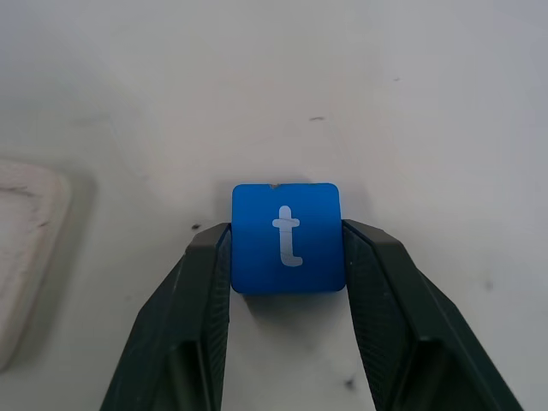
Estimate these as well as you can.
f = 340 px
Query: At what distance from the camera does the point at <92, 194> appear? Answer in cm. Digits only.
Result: 10.8
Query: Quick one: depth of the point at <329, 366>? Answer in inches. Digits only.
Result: 3.8
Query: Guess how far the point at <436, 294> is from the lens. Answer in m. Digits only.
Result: 0.064
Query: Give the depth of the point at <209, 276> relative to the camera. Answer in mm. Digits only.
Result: 69
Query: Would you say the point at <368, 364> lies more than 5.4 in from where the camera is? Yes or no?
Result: No
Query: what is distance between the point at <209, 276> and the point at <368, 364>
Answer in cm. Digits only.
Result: 4.1
